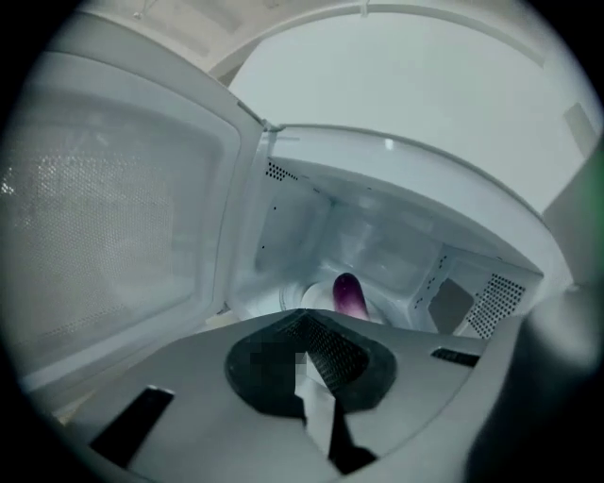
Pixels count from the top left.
From this vantage point, how far off is the surface at column 318, row 261 (cm)?
31.6
From this vantage point, how far off is the surface at column 423, row 173 (cm)?
6.9
From this vantage point, how far off is the open white microwave oven @ column 311, row 212 (cm)?
25.7
From this vantage point, how far off is the round white plate @ column 320, row 297 (cm)?
23.2
From this vantage point, how far off is the surface at column 216, row 203 (cm)?
10.6
From this vantage point, how far off is the surface at column 243, row 163 (cm)?
10.9
Out of the surface at column 235, row 317 and the surface at column 319, row 135, which is closer in?
surface at column 319, row 135
